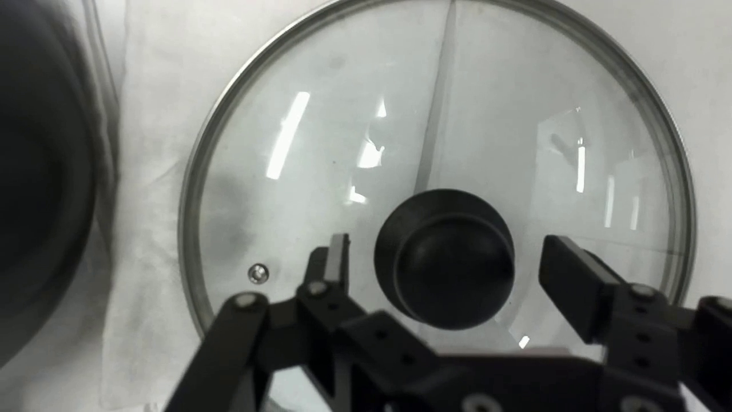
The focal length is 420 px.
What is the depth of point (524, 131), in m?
0.203
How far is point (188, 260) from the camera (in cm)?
20.4
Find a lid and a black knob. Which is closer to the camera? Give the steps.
Lid: at (405, 98), depth: about 20.1 cm
Black knob: at (443, 253), depth: about 16.2 cm
Depths: 16.2 < 20.1
Answer: black knob
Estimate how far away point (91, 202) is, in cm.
19.8
